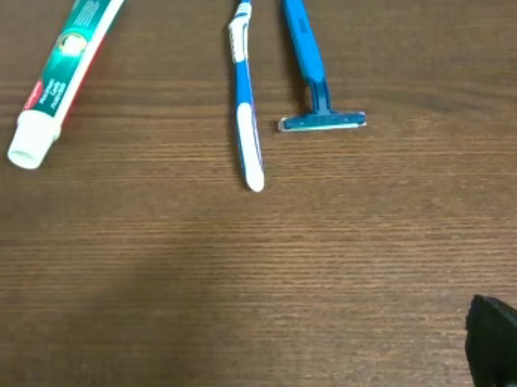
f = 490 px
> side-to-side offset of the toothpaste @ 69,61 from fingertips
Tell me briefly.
0.079 meters to the left.
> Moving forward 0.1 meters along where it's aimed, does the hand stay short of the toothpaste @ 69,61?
Yes
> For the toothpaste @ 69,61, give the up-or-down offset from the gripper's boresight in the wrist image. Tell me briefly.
Estimate: 0.004 meters up.
